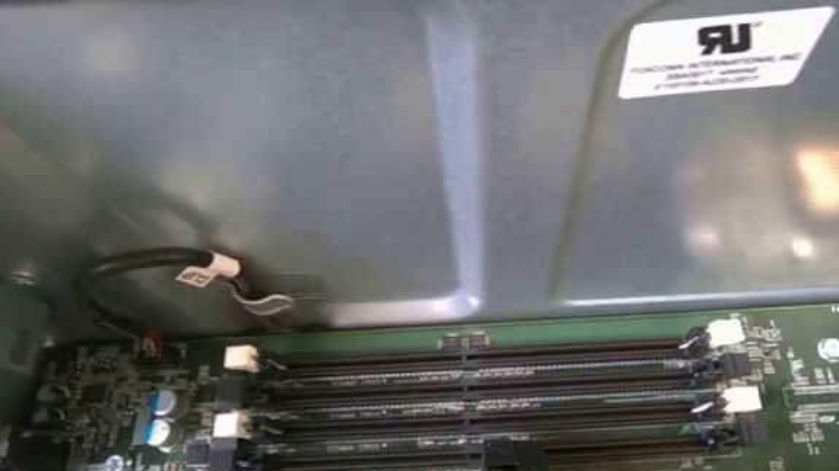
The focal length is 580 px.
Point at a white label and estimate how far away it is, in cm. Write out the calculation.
Position in the image: (753, 50)
Endpoints: (625, 61), (814, 45)
Size in the image = sqrt((814 - 625)^2 + (61 - 45)^2) = 190 px
Real size: about 3.0 cm
Depth = focal length * real size / size in the image = 580 * 3.0 / 190 = 9.2 cm
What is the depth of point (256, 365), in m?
0.174
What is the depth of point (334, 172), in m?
0.123
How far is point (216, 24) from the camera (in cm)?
8.6
